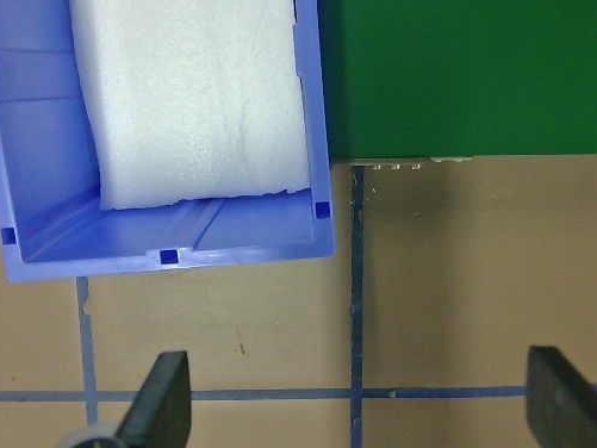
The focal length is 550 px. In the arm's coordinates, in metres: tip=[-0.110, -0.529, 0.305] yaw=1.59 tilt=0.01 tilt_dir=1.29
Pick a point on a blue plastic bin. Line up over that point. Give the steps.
Blue plastic bin: pixel (54, 232)
Going straight down, the gripper lands at: (329, 227)
Gap right in the picture: about -0.182 m
Gap up in the picture: about -0.010 m
Picture right, in the arm's axes = (cos(yaw), sin(yaw)) = (cos(1.59), sin(1.59)) = (-0.019, 1.000)
Picture up, in the arm's axes = (-sin(yaw), cos(yaw)) = (-1.000, -0.019)
Move = gap right * picture right + gap up * picture up = -0.182 * (-0.019, 1.000) + (-0.010) * (-1.000, -0.019) = (0.013, -0.182) m
Target = tip + move = (-0.110, -0.529) + (0.013, -0.182) = (-0.097, -0.711) m
Length of the move = sqrt(0.013^2 + (-0.182)^2) = 0.182 m
Lined up before moving (within 0.02 m)? 0.182 >= 0.02, so no
